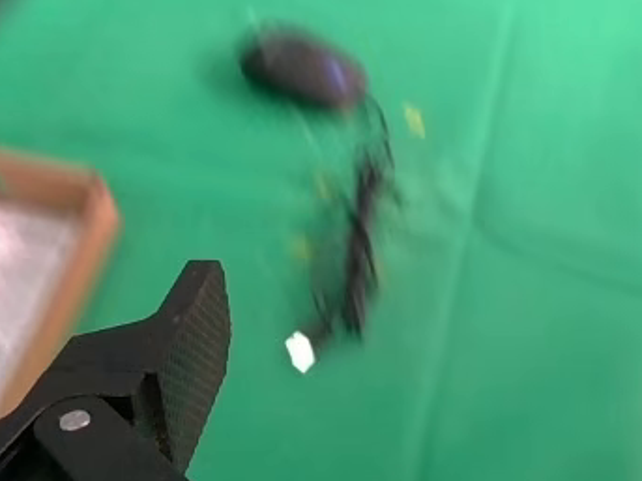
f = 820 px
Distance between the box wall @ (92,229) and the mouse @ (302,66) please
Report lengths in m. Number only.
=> 0.204
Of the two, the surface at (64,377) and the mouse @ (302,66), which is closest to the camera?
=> surface at (64,377)
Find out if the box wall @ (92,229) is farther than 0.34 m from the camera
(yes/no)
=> Yes.
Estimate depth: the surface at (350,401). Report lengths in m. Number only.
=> 0.513
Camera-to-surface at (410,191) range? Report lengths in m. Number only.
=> 0.601
